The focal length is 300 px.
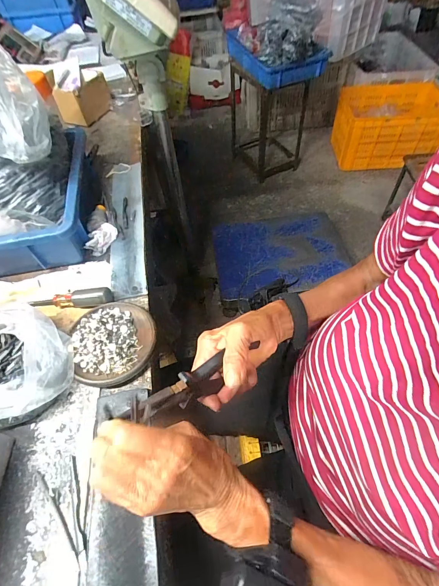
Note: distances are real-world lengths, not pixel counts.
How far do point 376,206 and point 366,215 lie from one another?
0.274 ft

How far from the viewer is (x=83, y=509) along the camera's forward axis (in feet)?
0.919

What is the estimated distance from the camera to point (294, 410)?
360mm

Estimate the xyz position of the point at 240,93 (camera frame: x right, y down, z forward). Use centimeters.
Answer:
(13.2, -118.8, 192.6)

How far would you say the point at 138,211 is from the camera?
1.784 ft

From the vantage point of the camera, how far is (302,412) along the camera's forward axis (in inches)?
13.70

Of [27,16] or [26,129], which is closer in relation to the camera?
[26,129]

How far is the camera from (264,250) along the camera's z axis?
3.894ft

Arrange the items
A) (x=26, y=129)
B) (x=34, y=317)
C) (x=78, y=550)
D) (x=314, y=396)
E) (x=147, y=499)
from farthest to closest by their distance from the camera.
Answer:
(x=26, y=129)
(x=34, y=317)
(x=314, y=396)
(x=78, y=550)
(x=147, y=499)

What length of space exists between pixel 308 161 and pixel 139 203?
141.5cm

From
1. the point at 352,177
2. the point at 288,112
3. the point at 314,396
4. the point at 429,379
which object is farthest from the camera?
the point at 288,112

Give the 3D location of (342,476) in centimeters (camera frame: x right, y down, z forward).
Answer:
(12.5, 18.8, 29.1)

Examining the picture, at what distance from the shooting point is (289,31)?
111.2 centimetres

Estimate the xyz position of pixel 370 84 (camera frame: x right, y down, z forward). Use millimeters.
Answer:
(797, -1085, 1660)

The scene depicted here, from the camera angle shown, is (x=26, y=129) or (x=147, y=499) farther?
(x=26, y=129)

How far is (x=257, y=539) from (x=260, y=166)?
1.676 m

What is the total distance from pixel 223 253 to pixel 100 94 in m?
0.606

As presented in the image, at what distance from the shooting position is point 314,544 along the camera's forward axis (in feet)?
0.711

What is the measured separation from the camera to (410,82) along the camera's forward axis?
63.70 inches

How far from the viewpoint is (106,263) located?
47.4 cm

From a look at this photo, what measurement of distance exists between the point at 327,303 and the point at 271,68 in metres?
1.150

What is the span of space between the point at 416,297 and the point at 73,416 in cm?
36.5

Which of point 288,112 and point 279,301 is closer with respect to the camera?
point 279,301
